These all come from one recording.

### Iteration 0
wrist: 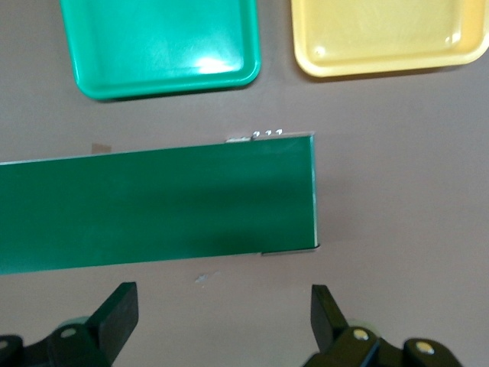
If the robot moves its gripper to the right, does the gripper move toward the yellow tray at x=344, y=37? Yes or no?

yes

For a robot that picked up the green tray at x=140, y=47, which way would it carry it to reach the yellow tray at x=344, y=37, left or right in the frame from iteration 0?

right


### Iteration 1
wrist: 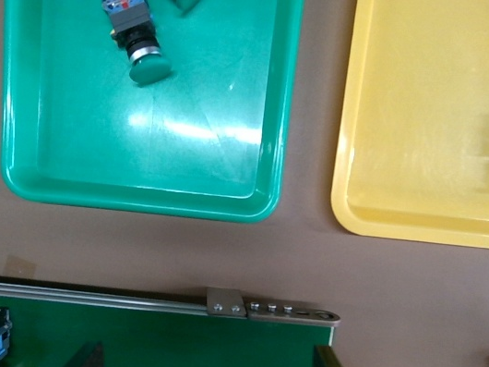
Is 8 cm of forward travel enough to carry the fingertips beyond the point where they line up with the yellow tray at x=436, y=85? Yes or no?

no

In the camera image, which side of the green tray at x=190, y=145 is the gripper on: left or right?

right

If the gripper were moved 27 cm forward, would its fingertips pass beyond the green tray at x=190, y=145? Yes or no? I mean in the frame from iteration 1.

yes

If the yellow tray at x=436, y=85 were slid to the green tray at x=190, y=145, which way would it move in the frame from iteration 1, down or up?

down

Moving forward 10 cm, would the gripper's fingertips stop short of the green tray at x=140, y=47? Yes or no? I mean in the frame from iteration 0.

yes

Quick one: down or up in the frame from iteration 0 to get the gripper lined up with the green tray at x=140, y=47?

up

